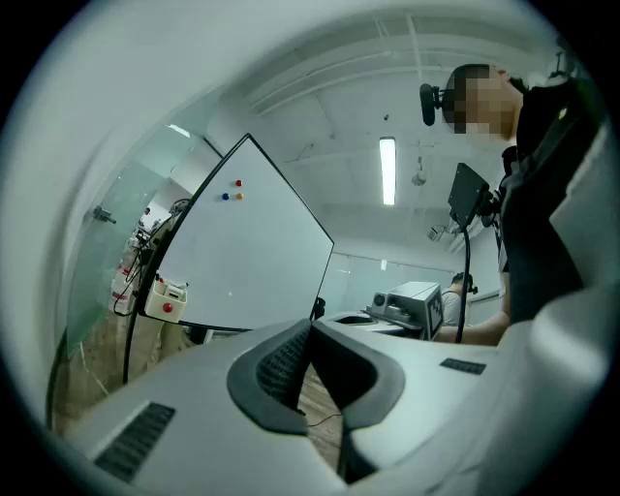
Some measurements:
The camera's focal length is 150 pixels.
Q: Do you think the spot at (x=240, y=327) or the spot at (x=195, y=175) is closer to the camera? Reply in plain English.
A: The spot at (x=240, y=327), I think.
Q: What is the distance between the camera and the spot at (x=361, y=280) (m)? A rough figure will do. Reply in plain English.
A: The depth is 3.4m.
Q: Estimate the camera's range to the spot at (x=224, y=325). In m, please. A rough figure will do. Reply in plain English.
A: I'd say 0.6m.
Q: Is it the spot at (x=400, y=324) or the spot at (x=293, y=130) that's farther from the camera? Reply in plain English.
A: The more distant is the spot at (x=293, y=130).
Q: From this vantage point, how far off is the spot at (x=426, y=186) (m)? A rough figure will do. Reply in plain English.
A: It's about 2.4m away.
